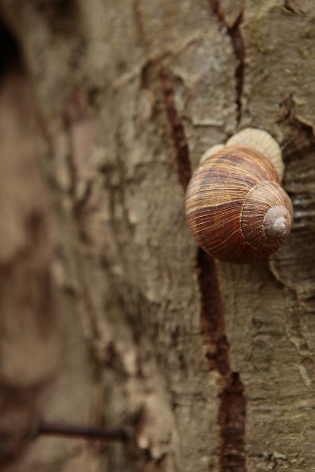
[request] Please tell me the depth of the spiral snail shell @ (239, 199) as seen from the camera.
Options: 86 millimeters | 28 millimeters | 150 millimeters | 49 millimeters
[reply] 150 millimeters
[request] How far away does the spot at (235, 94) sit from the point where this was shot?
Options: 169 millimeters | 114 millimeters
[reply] 169 millimeters
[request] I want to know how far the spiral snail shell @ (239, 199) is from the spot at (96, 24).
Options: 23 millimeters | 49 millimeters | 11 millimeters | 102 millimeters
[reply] 102 millimeters
